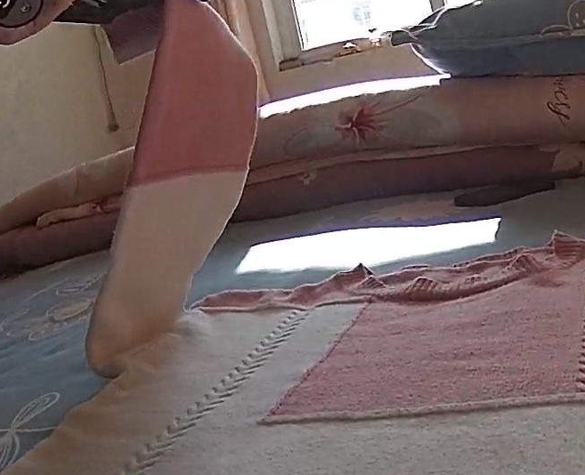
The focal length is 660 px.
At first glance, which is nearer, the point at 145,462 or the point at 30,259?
the point at 145,462

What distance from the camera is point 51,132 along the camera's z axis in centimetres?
255.4

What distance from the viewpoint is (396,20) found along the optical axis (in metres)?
2.776

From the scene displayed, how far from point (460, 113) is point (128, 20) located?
0.697 meters

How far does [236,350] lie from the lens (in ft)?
1.627

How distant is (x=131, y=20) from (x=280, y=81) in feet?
8.359

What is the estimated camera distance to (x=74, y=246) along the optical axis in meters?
1.441

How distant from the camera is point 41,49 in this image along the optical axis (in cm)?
253.2

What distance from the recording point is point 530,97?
974 millimetres

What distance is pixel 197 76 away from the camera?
0.467 meters

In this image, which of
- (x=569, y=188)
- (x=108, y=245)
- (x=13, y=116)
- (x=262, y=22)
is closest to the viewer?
(x=569, y=188)

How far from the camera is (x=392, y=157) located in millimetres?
1119

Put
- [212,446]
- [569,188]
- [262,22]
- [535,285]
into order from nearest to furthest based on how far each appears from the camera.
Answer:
[212,446] → [535,285] → [569,188] → [262,22]

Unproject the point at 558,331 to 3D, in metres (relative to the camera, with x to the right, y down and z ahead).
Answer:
(0.156, 0.051, 0.367)

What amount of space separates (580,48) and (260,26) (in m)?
2.149

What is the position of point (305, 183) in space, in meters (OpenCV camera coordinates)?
(0.023, -0.097, 1.196)

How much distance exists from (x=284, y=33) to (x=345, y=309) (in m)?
2.629

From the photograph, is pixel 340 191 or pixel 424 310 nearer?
pixel 424 310

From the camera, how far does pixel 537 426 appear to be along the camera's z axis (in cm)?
26.9

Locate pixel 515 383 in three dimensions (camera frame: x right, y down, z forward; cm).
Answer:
(11.2, 7.1, 31.6)

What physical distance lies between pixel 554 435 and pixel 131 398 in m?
0.292

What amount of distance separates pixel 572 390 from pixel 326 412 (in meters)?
0.129

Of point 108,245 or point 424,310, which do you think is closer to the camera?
point 424,310
